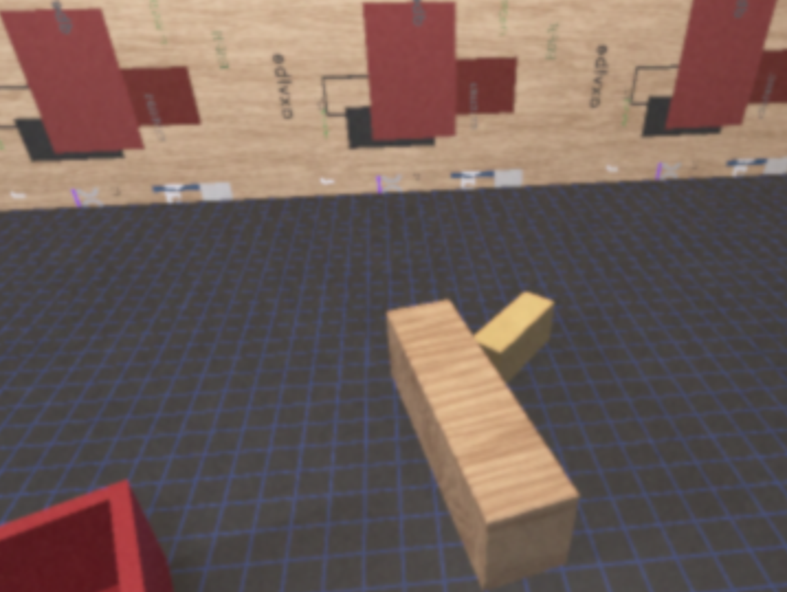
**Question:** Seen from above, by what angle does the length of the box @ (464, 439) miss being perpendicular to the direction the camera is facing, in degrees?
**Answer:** 75

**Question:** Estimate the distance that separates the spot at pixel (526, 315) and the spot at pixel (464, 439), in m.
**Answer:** 0.112

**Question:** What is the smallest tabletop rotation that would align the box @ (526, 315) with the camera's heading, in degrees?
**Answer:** 42

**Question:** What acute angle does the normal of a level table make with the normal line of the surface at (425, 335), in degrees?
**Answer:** 0

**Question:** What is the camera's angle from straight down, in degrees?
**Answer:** 59

